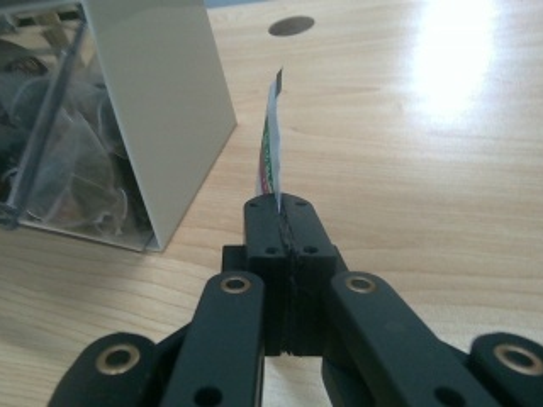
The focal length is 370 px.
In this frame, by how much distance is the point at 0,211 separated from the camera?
13.6 cm

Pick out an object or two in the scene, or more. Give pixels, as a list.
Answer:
- thin sachet (272, 144)

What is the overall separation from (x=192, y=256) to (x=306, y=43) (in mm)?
255

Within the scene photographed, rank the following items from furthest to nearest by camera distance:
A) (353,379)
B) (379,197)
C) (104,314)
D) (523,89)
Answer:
(523,89) → (379,197) → (104,314) → (353,379)

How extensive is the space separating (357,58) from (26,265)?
0.977 ft

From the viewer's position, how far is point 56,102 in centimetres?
14.2

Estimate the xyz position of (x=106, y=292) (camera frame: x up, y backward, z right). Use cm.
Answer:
(-4.9, -19.7, -9.2)

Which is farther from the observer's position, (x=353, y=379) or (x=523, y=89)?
(x=523, y=89)

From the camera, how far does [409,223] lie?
19.7 centimetres

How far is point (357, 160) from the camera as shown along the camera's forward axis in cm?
23.6

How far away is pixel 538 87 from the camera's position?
253 mm

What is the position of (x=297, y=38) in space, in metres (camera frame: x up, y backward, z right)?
(0.166, -0.372, 0.026)

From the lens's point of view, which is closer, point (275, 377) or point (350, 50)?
point (275, 377)

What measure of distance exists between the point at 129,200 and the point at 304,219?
12.5cm

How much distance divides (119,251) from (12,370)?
0.258 ft

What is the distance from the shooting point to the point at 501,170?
0.690 feet

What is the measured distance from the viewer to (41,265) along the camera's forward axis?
0.219 m

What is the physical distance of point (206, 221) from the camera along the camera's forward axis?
0.221 m
